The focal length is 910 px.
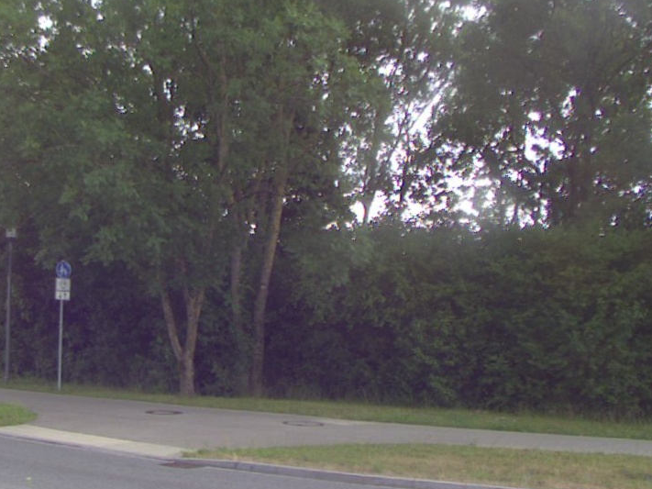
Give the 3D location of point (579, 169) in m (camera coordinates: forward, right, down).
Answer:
(29.09, 7.10, -2.00)

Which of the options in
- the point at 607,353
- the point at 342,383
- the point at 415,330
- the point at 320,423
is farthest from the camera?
the point at 342,383

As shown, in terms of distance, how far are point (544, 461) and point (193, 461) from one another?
468 centimetres

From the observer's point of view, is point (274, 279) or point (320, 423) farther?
point (274, 279)

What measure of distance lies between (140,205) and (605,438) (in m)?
9.95

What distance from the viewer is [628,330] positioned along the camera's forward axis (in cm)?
2007

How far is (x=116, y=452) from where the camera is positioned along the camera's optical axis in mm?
11968

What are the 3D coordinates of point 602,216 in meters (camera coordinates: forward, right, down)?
(21.31, 5.68, -0.51)

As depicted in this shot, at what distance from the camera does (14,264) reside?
26361mm

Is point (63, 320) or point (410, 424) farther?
point (63, 320)

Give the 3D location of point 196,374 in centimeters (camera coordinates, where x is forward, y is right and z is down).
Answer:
(2422, -343, 334)

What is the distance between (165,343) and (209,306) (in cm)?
151

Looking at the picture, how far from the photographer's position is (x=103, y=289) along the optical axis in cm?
2577

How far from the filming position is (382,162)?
92.3ft

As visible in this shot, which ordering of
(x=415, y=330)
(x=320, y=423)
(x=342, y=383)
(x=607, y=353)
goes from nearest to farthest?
(x=320, y=423), (x=607, y=353), (x=415, y=330), (x=342, y=383)

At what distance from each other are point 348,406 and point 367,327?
3.89 meters

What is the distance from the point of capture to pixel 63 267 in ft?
74.2

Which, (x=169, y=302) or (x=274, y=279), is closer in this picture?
(x=169, y=302)

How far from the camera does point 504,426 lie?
1820cm

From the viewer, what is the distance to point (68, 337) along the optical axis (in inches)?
1063

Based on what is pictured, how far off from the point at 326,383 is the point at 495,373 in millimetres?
4721

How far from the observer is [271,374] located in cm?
2712

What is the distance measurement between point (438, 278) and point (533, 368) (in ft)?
12.0
